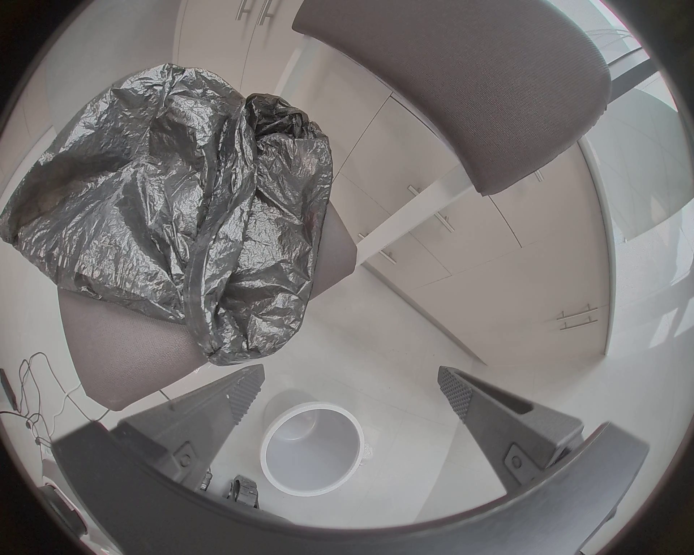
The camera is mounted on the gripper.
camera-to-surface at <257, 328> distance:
14.0 cm.
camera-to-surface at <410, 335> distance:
81.7 cm.
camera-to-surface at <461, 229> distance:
40.8 cm.
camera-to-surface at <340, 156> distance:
40.2 cm.
